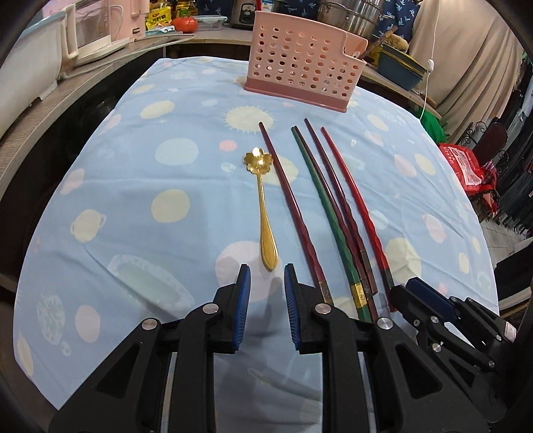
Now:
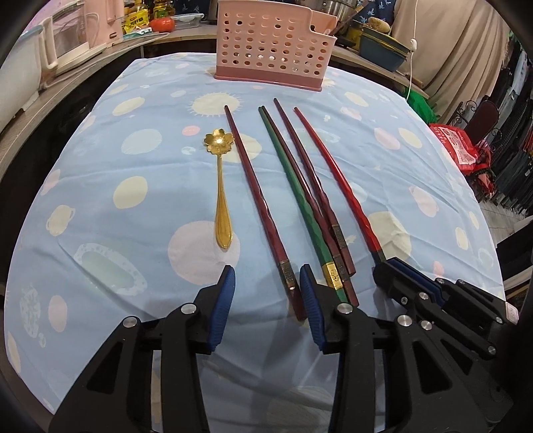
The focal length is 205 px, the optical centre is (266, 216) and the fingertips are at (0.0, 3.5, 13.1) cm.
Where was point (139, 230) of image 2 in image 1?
[183, 246]
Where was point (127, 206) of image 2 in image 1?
[167, 219]
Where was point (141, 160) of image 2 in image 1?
[178, 172]
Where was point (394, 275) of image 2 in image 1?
[409, 298]
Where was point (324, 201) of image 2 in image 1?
[353, 227]
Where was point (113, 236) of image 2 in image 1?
[154, 250]
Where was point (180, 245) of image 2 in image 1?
[227, 264]
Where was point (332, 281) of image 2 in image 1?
[359, 299]
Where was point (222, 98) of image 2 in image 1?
[255, 114]
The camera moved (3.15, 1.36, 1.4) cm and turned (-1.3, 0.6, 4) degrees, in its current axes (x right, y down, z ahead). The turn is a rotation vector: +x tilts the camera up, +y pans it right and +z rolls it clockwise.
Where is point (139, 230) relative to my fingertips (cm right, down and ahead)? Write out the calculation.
Same point in image 1: (183, 246)
Lens distortion: too large to triangulate
Depth: about 13.1 cm
Right of the camera: about -9.4 cm
Down from the camera: about 1.1 cm
Offset = (right, down, depth) - fingertips = (-9.4, 1.1, 13.1) - (0.0, 3.5, 13.1) = (-9.4, -2.4, 0.0) cm
Would closing now pinch that exact spot? no
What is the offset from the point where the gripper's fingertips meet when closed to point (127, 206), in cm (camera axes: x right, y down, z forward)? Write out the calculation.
Same point in image 1: (167, 219)
Lens distortion: too large to triangulate
Depth: about 13.9 cm
Right of the camera: about -11.4 cm
Down from the camera: about -0.8 cm
Offset = (right, down, depth) - fingertips = (-11.4, -0.8, 13.9) - (0.0, 3.5, 13.1) = (-11.4, -4.3, 0.8) cm
Would closing now pinch that exact spot? no
